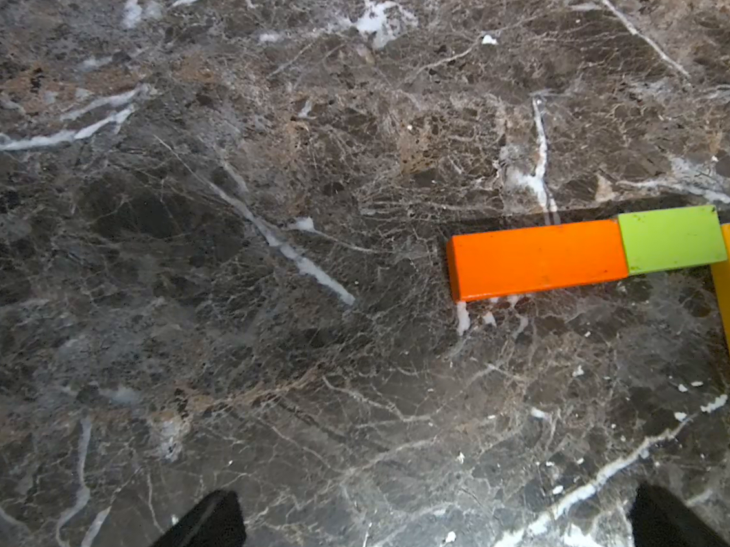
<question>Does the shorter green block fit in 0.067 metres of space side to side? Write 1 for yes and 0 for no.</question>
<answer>1</answer>
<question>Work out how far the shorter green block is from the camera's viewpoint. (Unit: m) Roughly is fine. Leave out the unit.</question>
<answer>0.23</answer>
